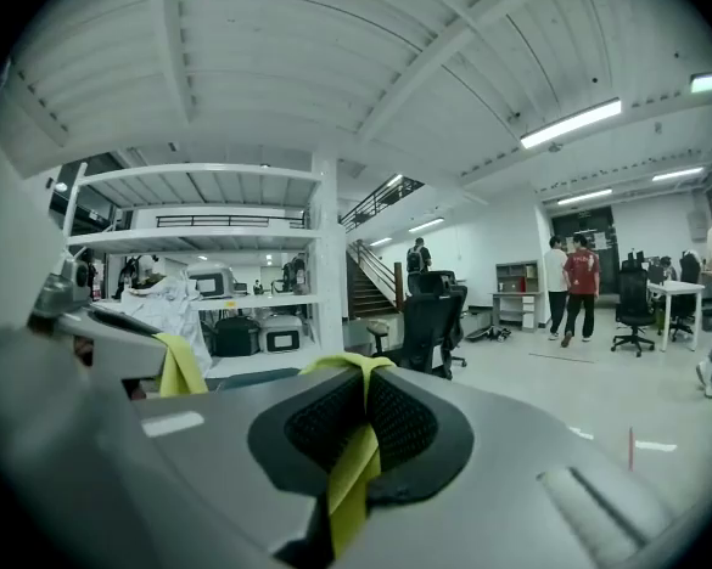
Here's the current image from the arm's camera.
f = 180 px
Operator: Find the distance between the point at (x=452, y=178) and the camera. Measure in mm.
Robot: 2561 millimetres
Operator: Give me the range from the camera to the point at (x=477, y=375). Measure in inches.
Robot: 64.1 inches
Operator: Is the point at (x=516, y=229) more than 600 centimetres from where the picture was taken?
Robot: no
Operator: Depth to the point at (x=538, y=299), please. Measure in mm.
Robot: 2423 millimetres
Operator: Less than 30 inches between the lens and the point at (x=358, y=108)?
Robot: no
